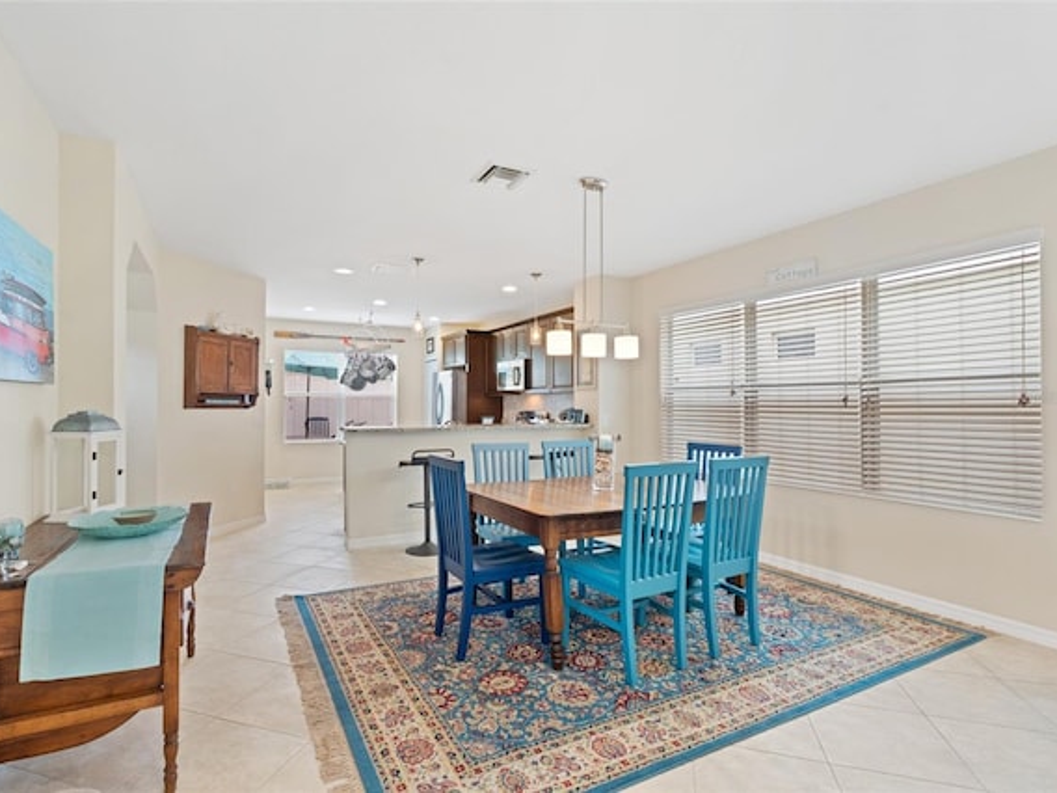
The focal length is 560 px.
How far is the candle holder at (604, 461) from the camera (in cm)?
329.9
